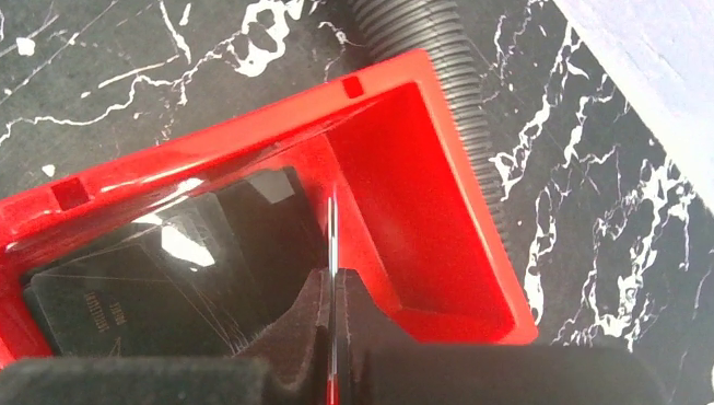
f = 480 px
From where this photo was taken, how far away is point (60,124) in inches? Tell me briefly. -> By my estimate, point (60,124) is 7.2 in from the camera.
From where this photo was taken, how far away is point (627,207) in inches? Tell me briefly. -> By my estimate, point (627,207) is 13.8 in from the camera.
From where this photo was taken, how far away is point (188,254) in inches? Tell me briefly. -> By my estimate, point (188,254) is 7.3 in from the camera.
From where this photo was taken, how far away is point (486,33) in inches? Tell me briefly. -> By my estimate, point (486,33) is 11.8 in from the camera.
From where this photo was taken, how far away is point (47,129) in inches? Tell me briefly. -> By my estimate, point (47,129) is 7.1 in from the camera.
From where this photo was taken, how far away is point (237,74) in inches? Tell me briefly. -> By my estimate, point (237,74) is 8.7 in from the camera.
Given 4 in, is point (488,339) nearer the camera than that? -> no
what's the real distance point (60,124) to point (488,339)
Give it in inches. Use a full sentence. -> The segment joining point (60,124) and point (488,339) has a length of 7.4 in.
